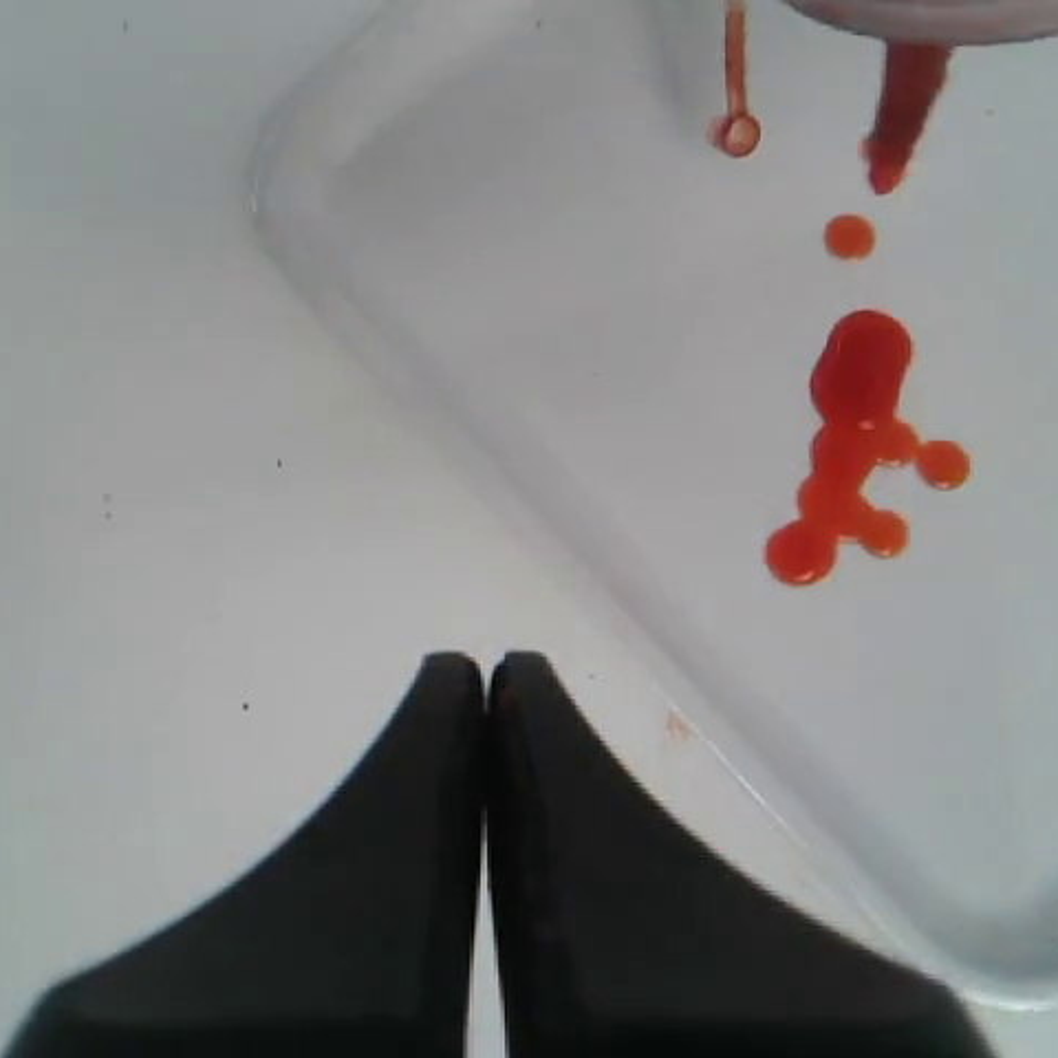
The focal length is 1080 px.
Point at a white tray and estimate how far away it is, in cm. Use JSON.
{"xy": [492, 289], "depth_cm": 25.8}
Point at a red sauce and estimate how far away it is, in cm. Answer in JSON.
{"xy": [856, 430], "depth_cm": 24.2}
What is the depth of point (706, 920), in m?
0.07
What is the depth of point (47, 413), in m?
0.27
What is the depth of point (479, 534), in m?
0.25
